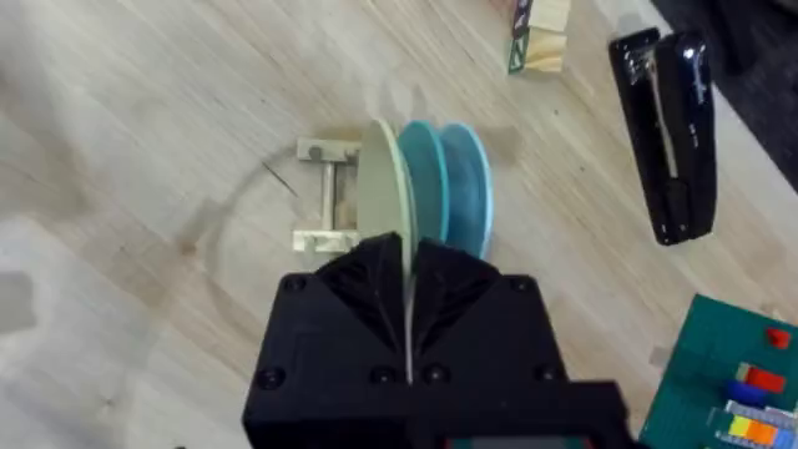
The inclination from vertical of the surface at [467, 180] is 29°.
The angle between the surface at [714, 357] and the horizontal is 3°.
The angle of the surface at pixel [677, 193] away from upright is 8°.
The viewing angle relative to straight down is 13°.
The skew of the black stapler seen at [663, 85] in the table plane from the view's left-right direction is 73°.
